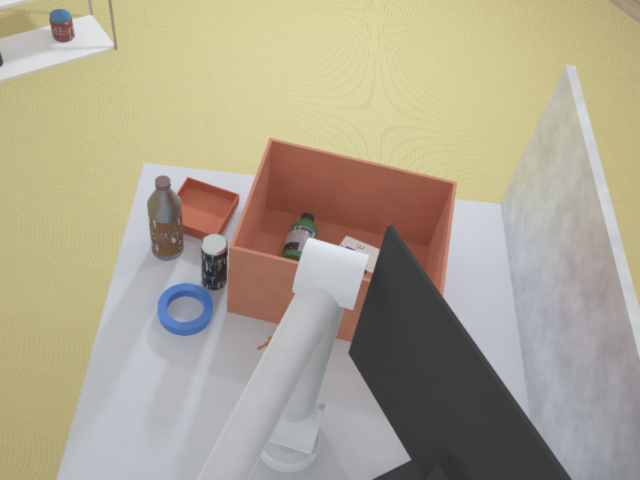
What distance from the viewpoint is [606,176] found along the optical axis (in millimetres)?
2838

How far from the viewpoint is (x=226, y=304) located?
59.50 inches

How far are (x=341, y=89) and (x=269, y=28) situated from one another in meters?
0.472

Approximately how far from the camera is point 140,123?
2713 mm

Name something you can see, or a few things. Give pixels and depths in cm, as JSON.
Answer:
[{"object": "bottle", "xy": [165, 221], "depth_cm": 145.5}]

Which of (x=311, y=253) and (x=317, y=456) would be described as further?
(x=317, y=456)

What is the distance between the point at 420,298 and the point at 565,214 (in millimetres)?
505

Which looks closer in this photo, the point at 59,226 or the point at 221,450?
the point at 221,450

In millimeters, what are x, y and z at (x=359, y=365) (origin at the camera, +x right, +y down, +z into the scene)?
(70, 223, 1292)

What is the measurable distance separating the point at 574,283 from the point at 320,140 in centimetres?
160.7

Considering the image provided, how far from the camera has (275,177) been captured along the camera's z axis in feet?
5.228

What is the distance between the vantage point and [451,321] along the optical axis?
37.49 inches

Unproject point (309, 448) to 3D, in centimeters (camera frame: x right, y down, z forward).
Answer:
(-1.8, 35.4, 123.3)

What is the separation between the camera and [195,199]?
65.73 inches

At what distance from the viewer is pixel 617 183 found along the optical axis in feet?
9.257

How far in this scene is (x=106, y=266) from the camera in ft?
7.575

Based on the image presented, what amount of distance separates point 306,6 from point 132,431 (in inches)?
95.70

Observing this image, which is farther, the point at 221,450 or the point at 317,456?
the point at 317,456
